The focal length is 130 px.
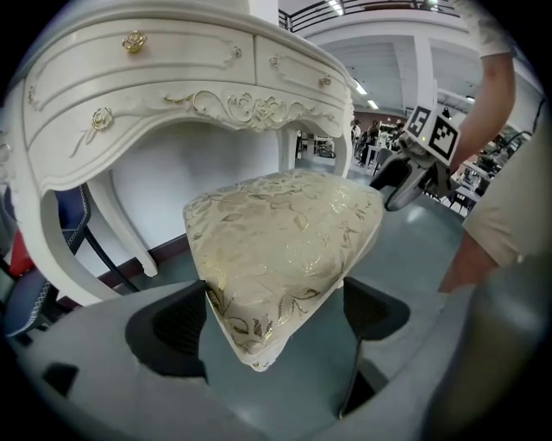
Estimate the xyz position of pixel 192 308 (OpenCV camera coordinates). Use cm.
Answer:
(-5.6, 6.1, 6.8)

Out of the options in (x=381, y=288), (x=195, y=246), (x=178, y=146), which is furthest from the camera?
(x=178, y=146)

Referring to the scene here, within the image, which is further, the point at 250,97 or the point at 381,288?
the point at 250,97

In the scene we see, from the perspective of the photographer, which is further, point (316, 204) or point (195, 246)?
point (316, 204)

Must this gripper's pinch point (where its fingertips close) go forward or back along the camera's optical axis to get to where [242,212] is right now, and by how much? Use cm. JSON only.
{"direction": "forward", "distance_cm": 2.9}

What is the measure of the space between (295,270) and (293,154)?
798 mm

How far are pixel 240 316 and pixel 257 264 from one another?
0.041 m

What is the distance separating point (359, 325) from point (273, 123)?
332 millimetres

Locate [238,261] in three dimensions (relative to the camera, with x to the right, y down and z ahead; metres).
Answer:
(-0.031, 0.036, 0.102)

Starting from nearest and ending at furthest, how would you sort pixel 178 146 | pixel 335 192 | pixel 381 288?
pixel 381 288, pixel 335 192, pixel 178 146

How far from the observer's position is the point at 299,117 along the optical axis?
0.270 m

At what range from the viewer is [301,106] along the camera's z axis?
255mm

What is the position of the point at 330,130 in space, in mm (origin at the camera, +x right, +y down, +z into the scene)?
(174, -277, 349)

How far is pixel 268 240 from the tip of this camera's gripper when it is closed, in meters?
0.036

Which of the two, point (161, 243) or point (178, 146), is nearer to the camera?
point (178, 146)

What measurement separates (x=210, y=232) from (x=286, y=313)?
0.101 m

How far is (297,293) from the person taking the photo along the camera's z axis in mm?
90

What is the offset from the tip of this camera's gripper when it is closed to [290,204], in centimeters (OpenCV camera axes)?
(0.8, -6.9, 3.8)

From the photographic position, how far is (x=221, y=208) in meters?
0.146

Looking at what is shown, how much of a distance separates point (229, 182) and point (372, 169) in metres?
2.962

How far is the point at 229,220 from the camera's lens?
130 mm

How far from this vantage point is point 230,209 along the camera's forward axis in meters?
0.143

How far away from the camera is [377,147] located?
6.676 feet

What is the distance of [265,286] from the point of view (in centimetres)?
9.0

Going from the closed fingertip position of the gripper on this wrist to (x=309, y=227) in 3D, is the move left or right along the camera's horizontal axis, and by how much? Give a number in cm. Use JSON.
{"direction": "right", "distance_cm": 2.5}

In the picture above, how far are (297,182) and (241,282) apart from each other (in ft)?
0.541

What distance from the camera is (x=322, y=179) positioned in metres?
0.216
